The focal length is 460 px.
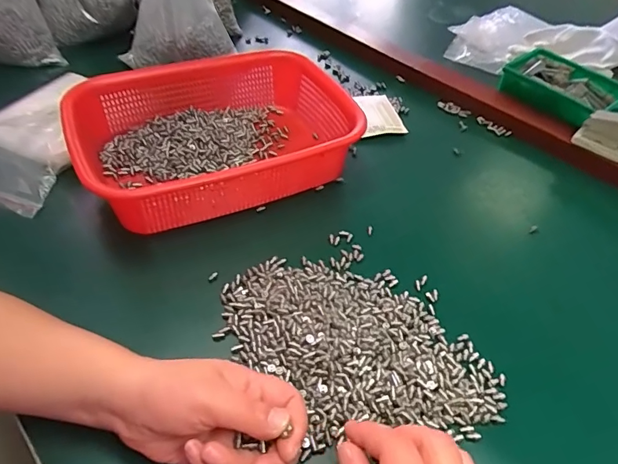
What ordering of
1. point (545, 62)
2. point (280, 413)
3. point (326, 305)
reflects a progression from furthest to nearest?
point (545, 62), point (326, 305), point (280, 413)

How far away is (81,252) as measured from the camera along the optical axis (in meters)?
0.448

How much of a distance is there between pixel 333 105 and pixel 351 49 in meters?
0.206

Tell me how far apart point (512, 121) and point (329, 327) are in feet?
1.337

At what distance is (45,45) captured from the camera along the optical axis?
669 mm

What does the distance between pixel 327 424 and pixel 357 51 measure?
1.939ft

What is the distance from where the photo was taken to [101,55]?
2.272 ft

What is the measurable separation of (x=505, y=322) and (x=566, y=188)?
193mm

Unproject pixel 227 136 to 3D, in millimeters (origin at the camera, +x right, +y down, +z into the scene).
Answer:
(-98, -114, 553)

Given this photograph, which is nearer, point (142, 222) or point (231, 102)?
point (142, 222)

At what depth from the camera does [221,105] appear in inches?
23.61

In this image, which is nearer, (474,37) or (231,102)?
(231,102)

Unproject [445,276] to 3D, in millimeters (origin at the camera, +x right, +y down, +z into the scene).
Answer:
(182, 59, 616)

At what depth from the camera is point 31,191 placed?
18.25 inches

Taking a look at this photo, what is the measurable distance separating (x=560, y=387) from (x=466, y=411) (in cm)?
36.3

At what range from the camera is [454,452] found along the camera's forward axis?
25.2cm

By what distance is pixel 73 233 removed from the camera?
1.488 feet

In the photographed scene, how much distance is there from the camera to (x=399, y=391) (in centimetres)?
34.4

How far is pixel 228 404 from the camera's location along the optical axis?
27.3 centimetres

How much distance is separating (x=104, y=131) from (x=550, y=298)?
59.7 centimetres

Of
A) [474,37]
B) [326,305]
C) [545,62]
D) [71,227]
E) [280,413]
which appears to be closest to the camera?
[280,413]

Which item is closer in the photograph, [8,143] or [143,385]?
[143,385]

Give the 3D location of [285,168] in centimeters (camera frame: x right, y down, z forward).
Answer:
(-2.2, -6.1, 44.0)
